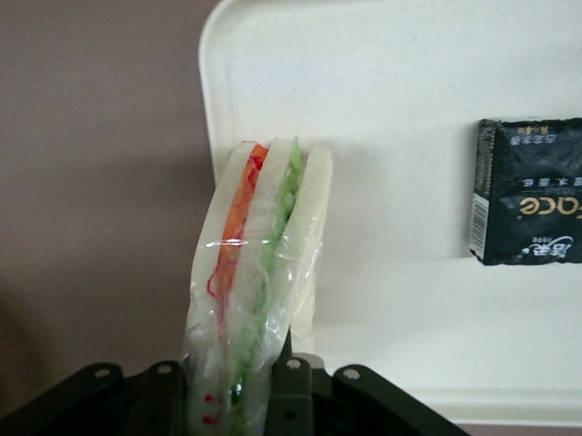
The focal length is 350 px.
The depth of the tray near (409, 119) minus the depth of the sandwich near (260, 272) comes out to 6.6 cm.
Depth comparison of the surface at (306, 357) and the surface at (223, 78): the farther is the surface at (223, 78).
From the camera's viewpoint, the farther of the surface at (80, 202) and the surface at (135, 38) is the surface at (80, 202).
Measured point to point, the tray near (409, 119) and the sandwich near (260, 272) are 12.5 cm apart.
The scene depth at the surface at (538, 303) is 21.7 cm.
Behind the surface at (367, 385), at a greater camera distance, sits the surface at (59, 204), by 12.6 cm.
